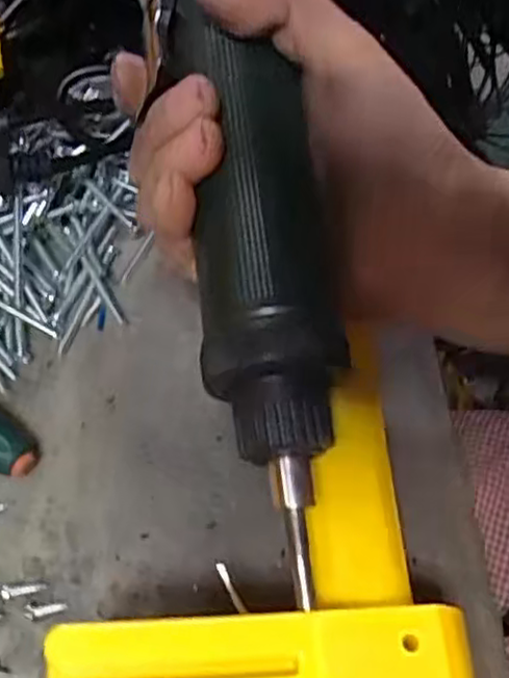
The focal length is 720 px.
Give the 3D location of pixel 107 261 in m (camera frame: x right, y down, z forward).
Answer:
(-0.064, -0.034, 0.318)

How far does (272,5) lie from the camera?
20.8 cm

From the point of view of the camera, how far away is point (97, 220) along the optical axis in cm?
32.5

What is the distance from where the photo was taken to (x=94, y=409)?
0.283 meters

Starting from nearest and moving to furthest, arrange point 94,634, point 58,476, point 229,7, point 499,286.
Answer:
1. point 94,634
2. point 229,7
3. point 499,286
4. point 58,476

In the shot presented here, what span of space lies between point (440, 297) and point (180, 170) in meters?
0.093

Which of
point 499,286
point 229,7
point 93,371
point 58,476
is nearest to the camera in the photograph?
point 229,7

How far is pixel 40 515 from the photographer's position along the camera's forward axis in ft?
0.847

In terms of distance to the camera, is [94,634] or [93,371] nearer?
[94,634]

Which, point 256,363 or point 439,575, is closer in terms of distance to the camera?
point 256,363

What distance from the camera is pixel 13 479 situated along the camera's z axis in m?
0.263

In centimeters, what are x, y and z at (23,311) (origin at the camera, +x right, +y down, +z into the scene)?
(-9.6, -1.1, 29.9)

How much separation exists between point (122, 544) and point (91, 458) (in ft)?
0.120

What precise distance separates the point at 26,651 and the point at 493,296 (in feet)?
0.636

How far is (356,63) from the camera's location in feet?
0.719

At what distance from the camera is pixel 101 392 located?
0.287m

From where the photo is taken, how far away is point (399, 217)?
0.231m

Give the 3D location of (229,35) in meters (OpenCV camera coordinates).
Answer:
(-0.008, -0.091, 0.222)

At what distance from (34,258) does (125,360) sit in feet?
0.225

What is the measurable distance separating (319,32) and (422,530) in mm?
166

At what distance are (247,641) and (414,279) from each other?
0.120 m

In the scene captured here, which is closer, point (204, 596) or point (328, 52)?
point (328, 52)

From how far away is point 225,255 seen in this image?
8.31 inches
